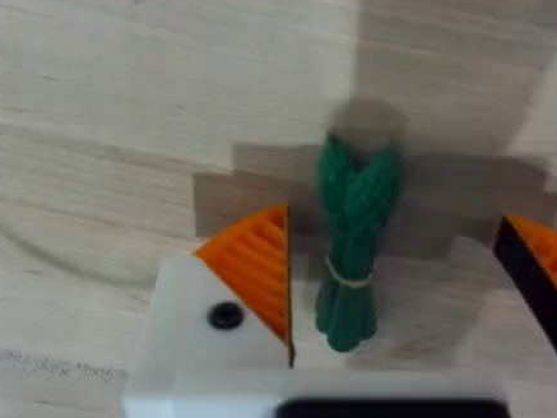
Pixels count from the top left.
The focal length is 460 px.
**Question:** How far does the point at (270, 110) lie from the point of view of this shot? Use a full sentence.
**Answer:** From the look of it, the point at (270, 110) is 179mm from the camera.

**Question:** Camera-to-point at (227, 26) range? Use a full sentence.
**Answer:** The point at (227, 26) is at a depth of 164mm.

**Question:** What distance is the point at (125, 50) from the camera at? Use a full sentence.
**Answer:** Seen from the camera, the point at (125, 50) lies at a depth of 171mm.

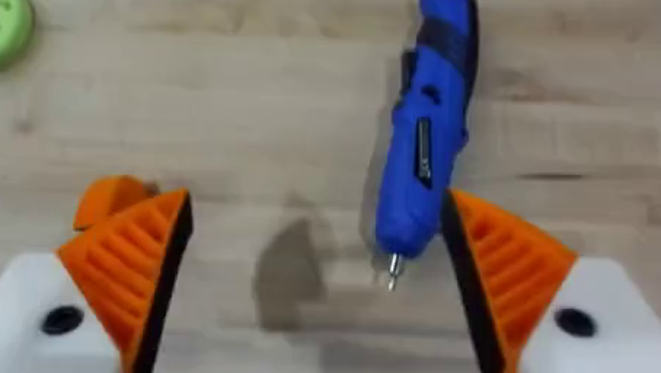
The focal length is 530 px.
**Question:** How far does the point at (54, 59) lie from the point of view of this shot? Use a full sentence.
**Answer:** From the look of it, the point at (54, 59) is 416mm from the camera.

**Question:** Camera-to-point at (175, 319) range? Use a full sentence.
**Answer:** The point at (175, 319) is at a depth of 388mm.

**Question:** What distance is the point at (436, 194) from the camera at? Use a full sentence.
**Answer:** Seen from the camera, the point at (436, 194) lies at a depth of 360mm.

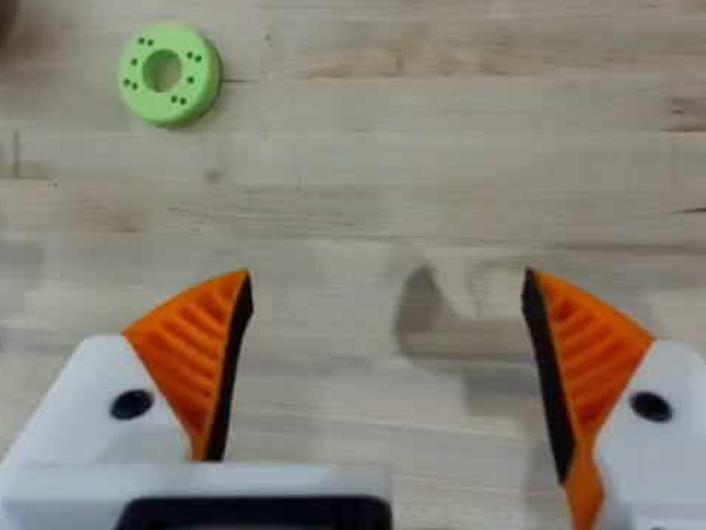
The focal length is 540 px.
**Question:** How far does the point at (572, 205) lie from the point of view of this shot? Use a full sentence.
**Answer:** From the look of it, the point at (572, 205) is 408mm from the camera.

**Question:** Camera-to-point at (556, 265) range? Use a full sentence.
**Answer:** The point at (556, 265) is at a depth of 410mm.

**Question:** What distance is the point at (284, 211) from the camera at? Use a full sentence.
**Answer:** Seen from the camera, the point at (284, 211) lies at a depth of 463mm.

